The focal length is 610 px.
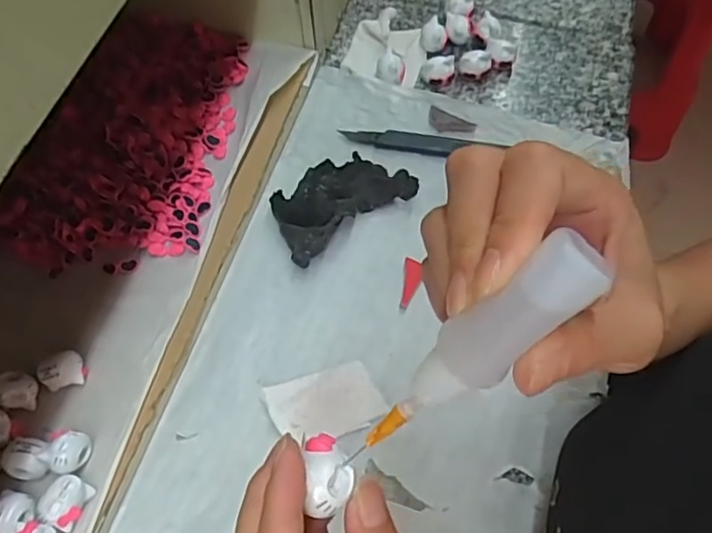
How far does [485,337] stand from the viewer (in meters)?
0.16

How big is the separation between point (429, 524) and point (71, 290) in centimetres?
26.7

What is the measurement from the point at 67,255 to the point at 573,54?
0.42 m

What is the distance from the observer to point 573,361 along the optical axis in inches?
6.47

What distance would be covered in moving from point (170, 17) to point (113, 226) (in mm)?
188

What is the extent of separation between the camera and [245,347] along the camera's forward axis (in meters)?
0.39

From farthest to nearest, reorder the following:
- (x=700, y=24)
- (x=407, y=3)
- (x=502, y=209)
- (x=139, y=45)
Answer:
(x=700, y=24) > (x=407, y=3) > (x=139, y=45) > (x=502, y=209)

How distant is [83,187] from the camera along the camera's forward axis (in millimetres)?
412

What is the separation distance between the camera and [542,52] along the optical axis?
51.4 cm

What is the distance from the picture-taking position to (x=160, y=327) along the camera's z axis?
381mm

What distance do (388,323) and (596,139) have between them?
0.22m

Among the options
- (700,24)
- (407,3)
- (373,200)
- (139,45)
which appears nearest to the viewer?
(373,200)

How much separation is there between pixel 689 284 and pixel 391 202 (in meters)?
0.22

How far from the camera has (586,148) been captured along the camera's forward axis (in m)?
0.47

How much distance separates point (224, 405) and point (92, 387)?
7.8 centimetres

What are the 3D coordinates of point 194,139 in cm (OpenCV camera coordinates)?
(-11.7, -9.2, 44.1)

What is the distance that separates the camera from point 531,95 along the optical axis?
19.35 inches

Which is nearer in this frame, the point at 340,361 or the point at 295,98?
the point at 340,361

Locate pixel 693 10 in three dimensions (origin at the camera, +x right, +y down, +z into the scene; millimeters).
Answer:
(784, -594, 1419)

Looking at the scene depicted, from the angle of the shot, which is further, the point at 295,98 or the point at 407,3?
the point at 407,3

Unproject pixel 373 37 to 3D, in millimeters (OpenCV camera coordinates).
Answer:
(14, -193, 512)

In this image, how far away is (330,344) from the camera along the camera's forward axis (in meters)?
0.39

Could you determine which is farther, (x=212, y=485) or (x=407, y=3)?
(x=407, y=3)
